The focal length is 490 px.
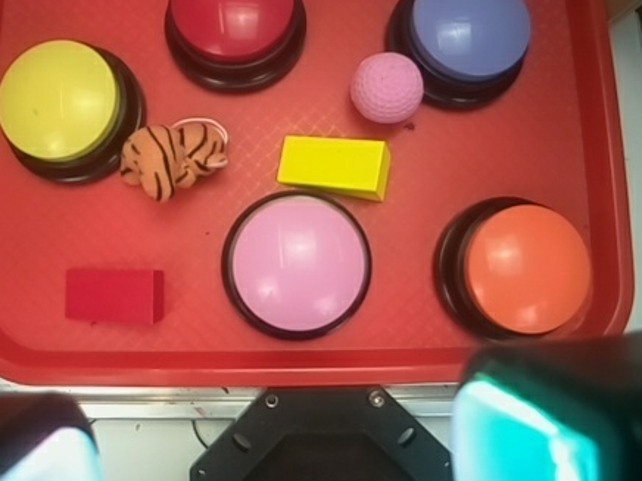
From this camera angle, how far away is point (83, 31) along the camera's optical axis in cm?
29.3

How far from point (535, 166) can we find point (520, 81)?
0.06 meters

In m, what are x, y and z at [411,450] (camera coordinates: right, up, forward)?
(0.050, -0.116, 0.267)

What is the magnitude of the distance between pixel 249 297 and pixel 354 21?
0.618 ft

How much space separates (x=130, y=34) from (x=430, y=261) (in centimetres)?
23.4

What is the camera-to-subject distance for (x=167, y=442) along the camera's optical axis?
279 millimetres

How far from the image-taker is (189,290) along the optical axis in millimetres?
285

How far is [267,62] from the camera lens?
0.28m

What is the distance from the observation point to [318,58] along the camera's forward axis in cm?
30.5

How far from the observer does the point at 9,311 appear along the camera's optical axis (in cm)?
27.3

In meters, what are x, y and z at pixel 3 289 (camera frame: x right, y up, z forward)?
(-0.191, -0.029, 0.273)

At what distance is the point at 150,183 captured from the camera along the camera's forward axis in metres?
0.25

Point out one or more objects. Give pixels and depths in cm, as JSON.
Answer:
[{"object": "red wedge block", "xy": [117, 294], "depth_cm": 26.7}, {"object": "dark-red button", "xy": [234, 9], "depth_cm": 26.8}]

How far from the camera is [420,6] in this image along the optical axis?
27.5cm

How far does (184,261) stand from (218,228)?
0.03 metres
